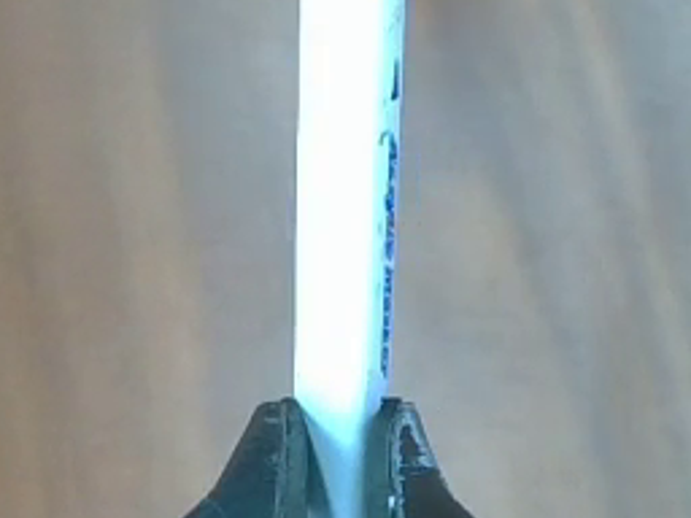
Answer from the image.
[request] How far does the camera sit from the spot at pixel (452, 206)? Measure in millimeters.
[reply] 303 millimeters
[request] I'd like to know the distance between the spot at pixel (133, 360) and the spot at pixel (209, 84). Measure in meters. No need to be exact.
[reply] 0.09 meters
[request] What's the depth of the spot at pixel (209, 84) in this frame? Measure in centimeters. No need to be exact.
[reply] 32 centimeters
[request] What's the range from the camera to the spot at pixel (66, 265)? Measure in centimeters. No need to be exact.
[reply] 33 centimeters
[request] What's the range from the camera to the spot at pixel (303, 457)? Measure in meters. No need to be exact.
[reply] 0.12 meters
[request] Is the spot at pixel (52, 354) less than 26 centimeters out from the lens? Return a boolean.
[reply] false
